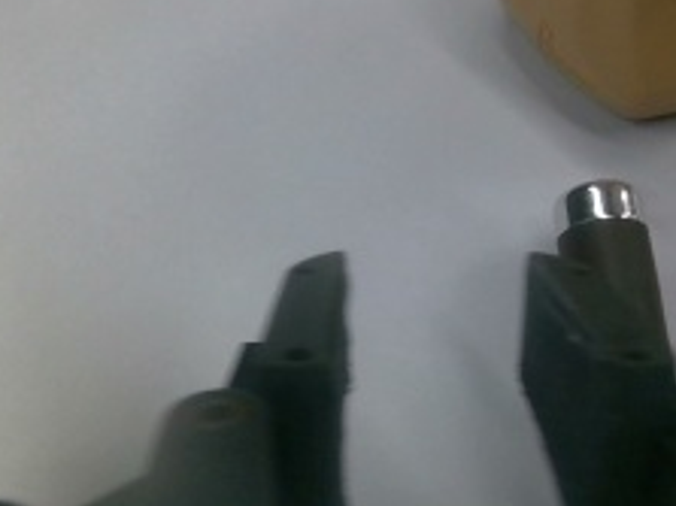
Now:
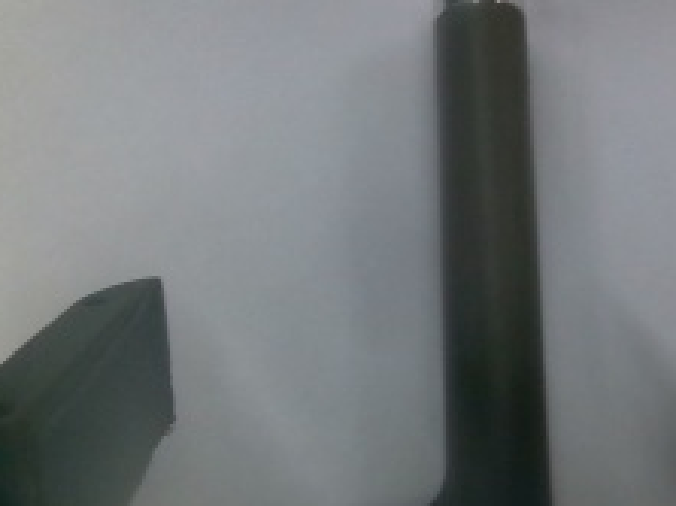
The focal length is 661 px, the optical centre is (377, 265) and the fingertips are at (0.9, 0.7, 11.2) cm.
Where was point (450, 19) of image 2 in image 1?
[577, 235]
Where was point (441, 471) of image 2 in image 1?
out of view
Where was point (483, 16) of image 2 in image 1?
[611, 231]
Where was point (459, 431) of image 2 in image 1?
out of view
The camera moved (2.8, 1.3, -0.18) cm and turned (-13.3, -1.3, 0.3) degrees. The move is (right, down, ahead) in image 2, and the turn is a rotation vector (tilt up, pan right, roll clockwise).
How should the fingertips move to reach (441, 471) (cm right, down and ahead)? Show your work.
In image 1: out of view, so can't triangulate
Depth ≈ 12.9 cm
Right of the camera = (x - centre x) · depth / focal length = (441 - 377) · 12.9 / 661 = 1.2 cm
Down from the camera = (y - centre y) · depth / focal length = (471 - 265) · 12.9 / 661 = 4.0 cm
Offset = (right, down, depth) - fingertips = (1.2, 4.0, 12.9) - (0.9, 0.7, 11.2) = (0.3, 3.3, 1.7) cm
Would the fingertips close on that exact spot? no
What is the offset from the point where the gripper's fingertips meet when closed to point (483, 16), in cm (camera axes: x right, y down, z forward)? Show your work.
In image 1: (611, 231)
Lens distortion: small
Without the rotation = (611, 231) rotated by (13.3, 1.3, -0.3) degrees = (637, 70)
Disparity in x = 637 - 483 = 154 px
Pixels from centre = 637 - 377 = 260 px
Depth = (focal length · move right - pixels from centre · move ahead) / disparity = (661 · 2.8 - 260 · (-0.18)) / 154 = (1850.8 - (-46.8)) / 154 = 1897.6 / 154 = 12.3 cm
Right of the camera = (x - centre x) · depth / focal length = (483 - 377) · 12.3 / 661 = 2.0 cm
Down from the camera = (y - centre y) · depth / focal length = (16 - 265) · 12.3 / 661 = -4.6 cm
Offset = (right, down, depth) - fingertips = (2.0, -4.6, 12.3) - (0.9, 0.7, 11.2) = (1.1, -5.3, 1.1) cm
Would the fingertips close on that exact spot? no
